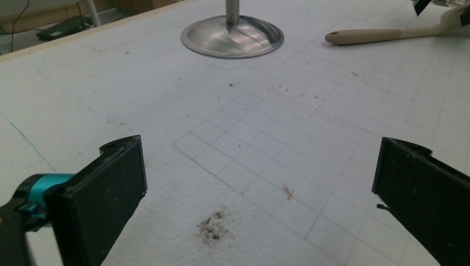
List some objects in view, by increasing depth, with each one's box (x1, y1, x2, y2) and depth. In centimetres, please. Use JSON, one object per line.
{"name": "round metal stand", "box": [181, 0, 284, 59], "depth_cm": 33.3}
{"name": "beige handled brush", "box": [325, 3, 470, 45], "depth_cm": 38.8}
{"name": "black electronic device", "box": [37, 16, 92, 41], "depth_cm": 181.9}

